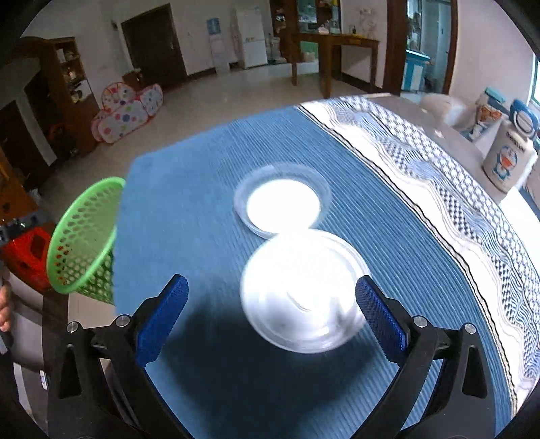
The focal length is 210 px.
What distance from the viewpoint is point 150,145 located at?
1799 millimetres

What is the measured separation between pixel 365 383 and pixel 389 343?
84 mm

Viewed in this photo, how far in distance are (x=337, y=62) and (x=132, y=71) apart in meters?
3.48

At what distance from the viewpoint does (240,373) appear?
0.12 m

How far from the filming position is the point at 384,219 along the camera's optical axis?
19.0 centimetres

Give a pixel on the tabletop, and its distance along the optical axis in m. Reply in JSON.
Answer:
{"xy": [201, 188], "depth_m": 0.245}

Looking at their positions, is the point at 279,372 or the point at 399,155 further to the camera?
the point at 399,155

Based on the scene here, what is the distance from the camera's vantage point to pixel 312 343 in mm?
115

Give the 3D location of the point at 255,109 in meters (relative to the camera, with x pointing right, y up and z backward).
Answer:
(-0.163, 1.119, -1.950)

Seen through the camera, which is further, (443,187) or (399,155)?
(399,155)

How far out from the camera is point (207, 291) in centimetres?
16.5

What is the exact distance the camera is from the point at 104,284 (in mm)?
257

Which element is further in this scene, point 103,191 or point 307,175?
point 103,191

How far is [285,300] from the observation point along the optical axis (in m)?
0.13

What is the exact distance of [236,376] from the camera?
4.72 inches

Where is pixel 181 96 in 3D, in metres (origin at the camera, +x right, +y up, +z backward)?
(-1.482, 1.999, -2.768)

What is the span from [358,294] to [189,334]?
0.13 m

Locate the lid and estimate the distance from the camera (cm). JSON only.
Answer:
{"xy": [303, 290], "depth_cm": 13.6}

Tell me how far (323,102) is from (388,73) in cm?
234.3
